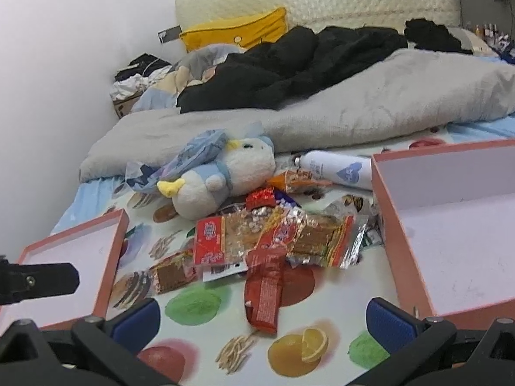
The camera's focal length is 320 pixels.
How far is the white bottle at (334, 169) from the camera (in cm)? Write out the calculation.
Actual span ≈ 5.6 cm
Edges: (332, 181), (337, 153)
Apparent span = √((337 − 332)² + (181 − 153)²) = 28 px
Depth = focal length × actual span ÷ apparent span = 320 × 5.6 ÷ 28 = 64.0 cm
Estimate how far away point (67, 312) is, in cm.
50.8
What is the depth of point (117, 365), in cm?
6.3
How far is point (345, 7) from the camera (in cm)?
156.3
